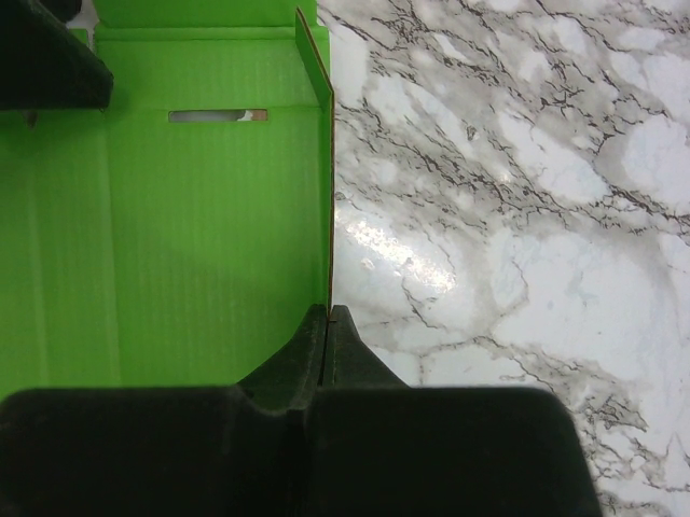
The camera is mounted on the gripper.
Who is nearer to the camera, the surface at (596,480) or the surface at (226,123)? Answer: the surface at (226,123)
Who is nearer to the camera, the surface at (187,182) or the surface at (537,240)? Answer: the surface at (187,182)
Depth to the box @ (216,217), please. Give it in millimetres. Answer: 154 mm
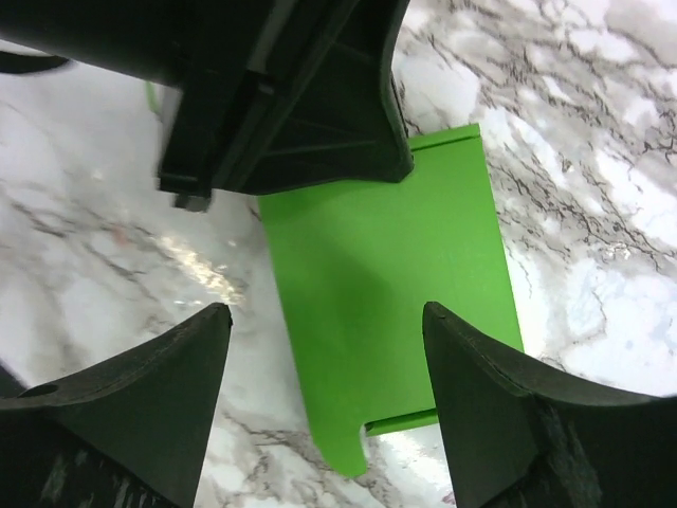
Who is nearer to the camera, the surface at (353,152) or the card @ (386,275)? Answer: the surface at (353,152)
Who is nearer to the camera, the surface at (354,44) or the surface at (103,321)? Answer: the surface at (354,44)
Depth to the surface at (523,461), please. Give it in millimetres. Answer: 67 mm
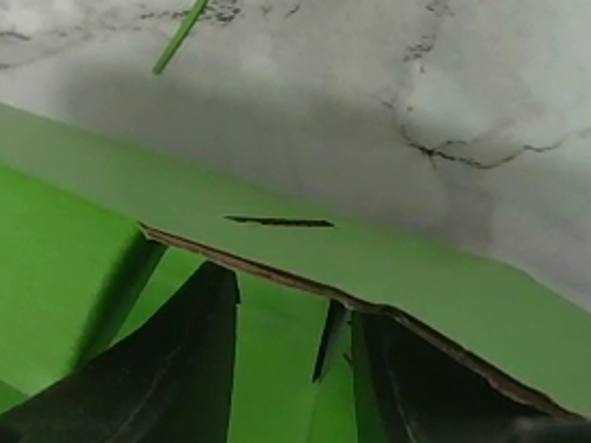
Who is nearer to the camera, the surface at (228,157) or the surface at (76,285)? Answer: the surface at (76,285)
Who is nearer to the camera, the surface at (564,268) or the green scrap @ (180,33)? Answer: the surface at (564,268)
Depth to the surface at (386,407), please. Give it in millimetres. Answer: 86 mm
